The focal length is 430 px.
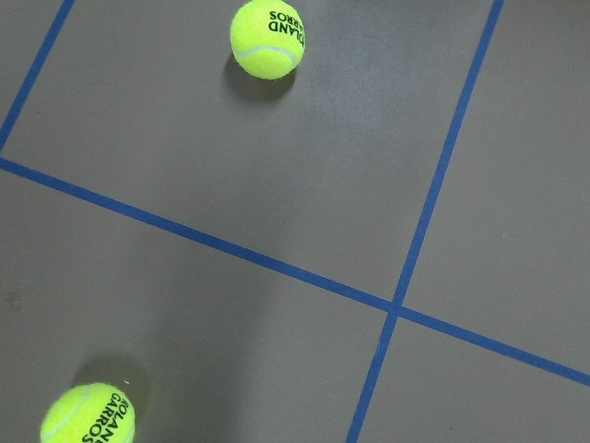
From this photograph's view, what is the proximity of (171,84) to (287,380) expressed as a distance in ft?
0.98

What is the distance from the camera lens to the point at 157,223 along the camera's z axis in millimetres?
396

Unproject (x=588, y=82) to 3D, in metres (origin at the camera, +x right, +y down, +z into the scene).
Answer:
(0.300, -0.140, 0.432)

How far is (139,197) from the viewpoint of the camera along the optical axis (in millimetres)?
398

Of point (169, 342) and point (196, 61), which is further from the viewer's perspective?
point (196, 61)

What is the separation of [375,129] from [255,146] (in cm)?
11.8

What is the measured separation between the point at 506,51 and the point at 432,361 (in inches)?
12.49

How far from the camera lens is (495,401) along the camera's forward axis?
1.285ft

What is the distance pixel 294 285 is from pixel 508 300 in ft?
0.67

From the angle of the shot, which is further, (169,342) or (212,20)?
(212,20)

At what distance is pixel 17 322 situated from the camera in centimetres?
38.0

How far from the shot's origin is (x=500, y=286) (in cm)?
40.4

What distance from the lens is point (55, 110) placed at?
404 millimetres

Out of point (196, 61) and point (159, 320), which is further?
point (196, 61)

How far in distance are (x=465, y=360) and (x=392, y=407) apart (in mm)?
81

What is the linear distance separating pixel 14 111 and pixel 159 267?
20.4cm

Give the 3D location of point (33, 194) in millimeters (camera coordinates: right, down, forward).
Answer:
(-243, -24, 394)

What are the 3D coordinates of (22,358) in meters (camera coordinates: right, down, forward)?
(-0.242, 0.123, 0.377)

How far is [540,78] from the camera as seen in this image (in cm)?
43.0

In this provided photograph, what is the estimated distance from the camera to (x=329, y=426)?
15.05 inches

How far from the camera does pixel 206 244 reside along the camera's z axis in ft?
1.30
